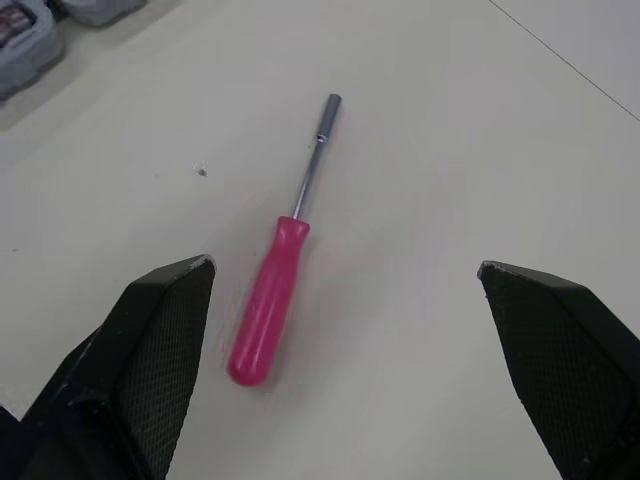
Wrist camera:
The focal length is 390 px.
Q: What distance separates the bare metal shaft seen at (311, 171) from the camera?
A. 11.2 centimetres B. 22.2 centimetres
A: B
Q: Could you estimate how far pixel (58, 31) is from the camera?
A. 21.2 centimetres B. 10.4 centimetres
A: A
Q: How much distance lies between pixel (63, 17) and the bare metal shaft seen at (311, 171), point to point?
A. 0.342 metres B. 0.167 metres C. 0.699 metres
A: B
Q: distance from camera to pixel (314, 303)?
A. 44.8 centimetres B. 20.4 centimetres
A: B
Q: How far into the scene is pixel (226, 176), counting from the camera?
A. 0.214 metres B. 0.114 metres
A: A
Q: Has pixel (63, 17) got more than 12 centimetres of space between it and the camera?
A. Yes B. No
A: A
